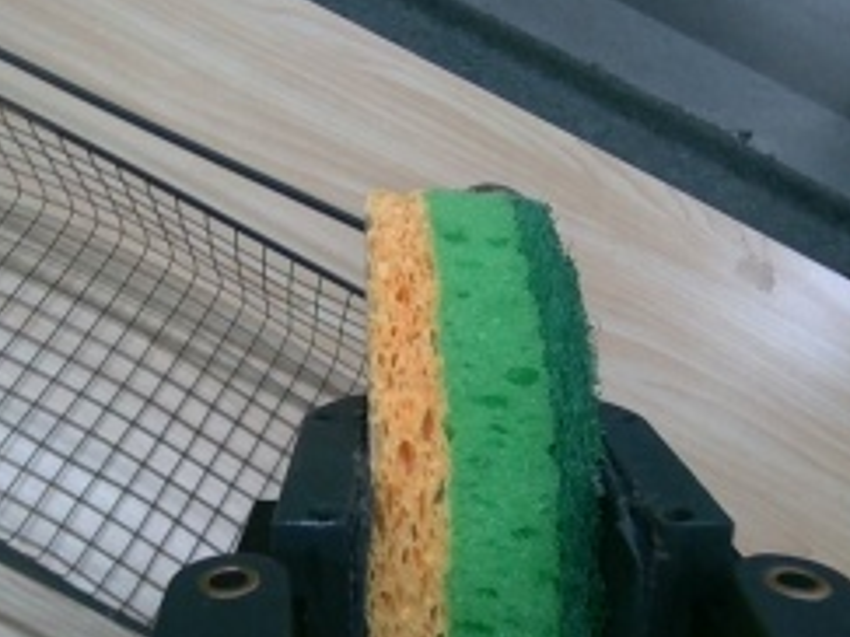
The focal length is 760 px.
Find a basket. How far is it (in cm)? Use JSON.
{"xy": [113, 344], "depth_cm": 33.7}
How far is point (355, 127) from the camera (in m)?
0.417
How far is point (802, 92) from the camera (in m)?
1.459
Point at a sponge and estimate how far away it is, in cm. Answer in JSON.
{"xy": [484, 435], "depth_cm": 8.2}
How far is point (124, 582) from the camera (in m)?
0.300
